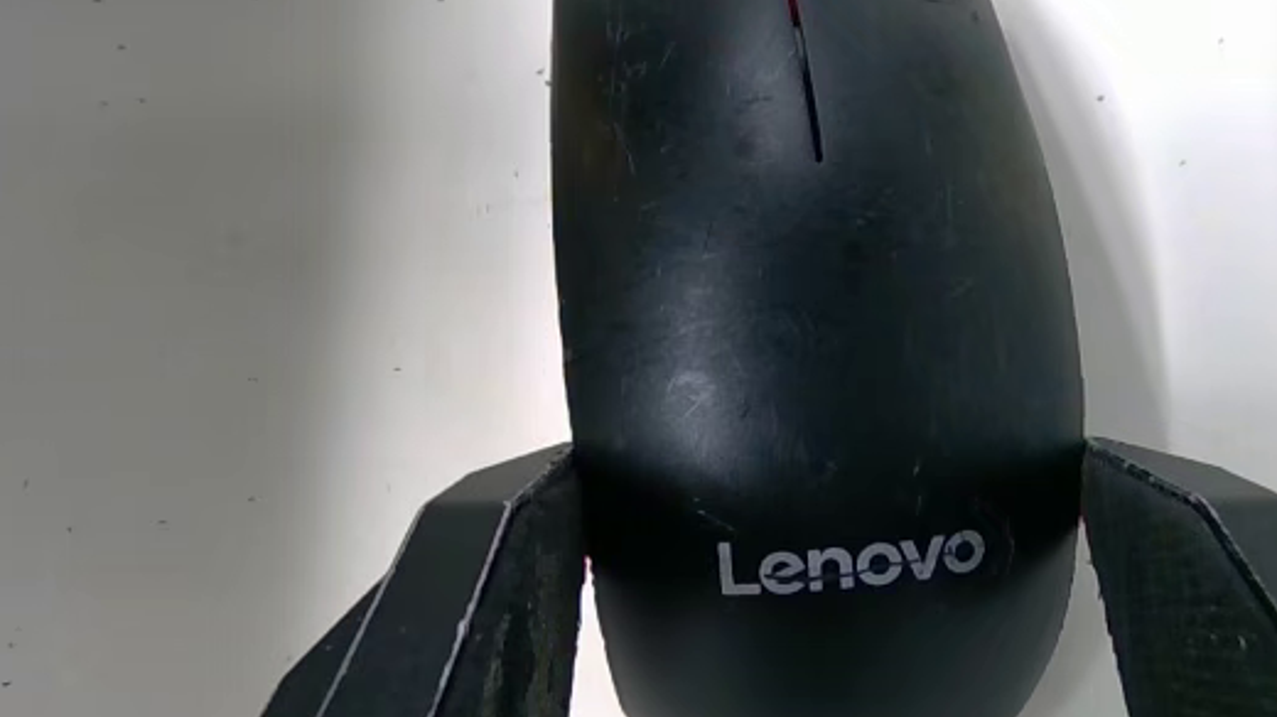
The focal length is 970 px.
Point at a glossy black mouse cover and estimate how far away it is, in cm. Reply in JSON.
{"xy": [823, 379], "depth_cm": 8.8}
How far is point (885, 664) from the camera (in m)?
0.087
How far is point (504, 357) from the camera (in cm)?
12.9
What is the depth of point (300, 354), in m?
0.128
